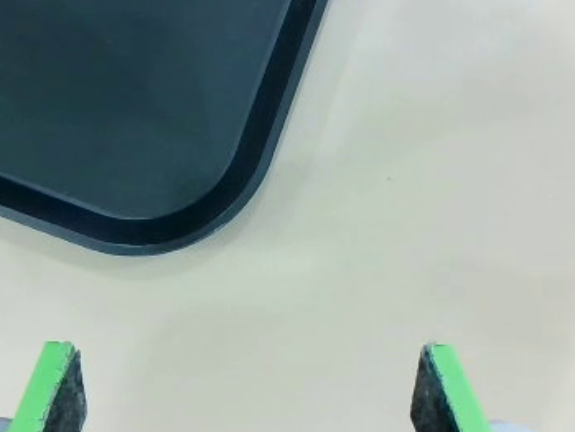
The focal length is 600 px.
Question: how far apart the spot at (130, 304) and the spot at (25, 361)
Give it in centimeters.
Answer: 5.7

Question: how far apart the spot at (368, 177) and the spot at (424, 246)
Give it in centimeters.
Answer: 4.4

Question: how far apart the spot at (556, 208) and the spot at (404, 106)
Give it in centimeters.
Answer: 10.4

Question: Compare the spot at (130, 304) with the spot at (556, 208): which one is closer to the camera?
Answer: spot at (130, 304)

Question: camera to the spot at (404, 106) distance pls
Give it in centimeters.
Answer: 27.5

Question: What's the camera depth reading for the spot at (368, 177) (centimeters)?
Answer: 27.4

Question: Is the spot at (25, 361) nearer than 31 centimeters to the camera or not? (yes/no)
Answer: yes

